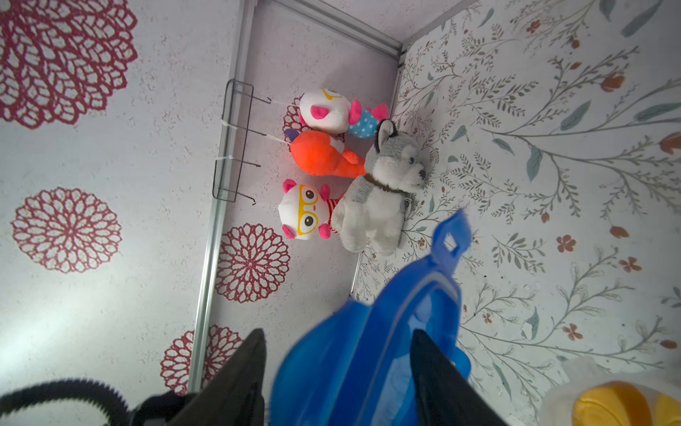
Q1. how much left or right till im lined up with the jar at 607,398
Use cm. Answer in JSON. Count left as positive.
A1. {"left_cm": -14.3}

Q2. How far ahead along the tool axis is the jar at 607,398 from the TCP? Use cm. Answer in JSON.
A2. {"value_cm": 1.0}

